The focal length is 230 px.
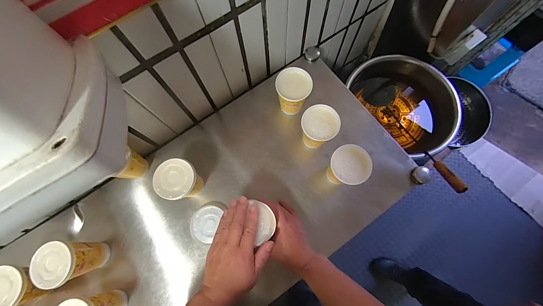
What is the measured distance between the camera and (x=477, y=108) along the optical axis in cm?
110.4

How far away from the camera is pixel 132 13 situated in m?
0.305

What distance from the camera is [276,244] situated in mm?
428

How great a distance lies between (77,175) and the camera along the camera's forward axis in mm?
133

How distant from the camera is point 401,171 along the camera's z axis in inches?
21.11

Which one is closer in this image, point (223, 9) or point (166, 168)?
point (223, 9)

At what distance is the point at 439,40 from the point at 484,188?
3.261ft

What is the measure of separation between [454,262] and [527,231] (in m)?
0.420

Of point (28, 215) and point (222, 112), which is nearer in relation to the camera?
point (28, 215)

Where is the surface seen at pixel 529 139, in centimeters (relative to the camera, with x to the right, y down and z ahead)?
(148.1, -7.6, 132.6)

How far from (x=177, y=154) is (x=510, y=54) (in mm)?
1633

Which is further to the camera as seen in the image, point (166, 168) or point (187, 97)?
point (187, 97)

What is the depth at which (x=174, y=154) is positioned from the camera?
55.8 cm

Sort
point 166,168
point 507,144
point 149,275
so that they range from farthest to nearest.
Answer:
point 507,144, point 149,275, point 166,168

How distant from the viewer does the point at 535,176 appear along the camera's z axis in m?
1.227

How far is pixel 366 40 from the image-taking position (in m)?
0.858

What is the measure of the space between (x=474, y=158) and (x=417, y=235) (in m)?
0.561

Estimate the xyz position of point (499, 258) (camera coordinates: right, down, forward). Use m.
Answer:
(1.129, 0.520, 1.143)

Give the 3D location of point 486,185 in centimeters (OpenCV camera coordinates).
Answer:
(116.0, 17.5, 124.6)

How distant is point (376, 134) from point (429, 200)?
94.0 cm

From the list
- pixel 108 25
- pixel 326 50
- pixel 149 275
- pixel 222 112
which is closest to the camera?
pixel 108 25

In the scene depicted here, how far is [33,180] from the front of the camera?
0.121 m

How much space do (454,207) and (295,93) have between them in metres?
1.241
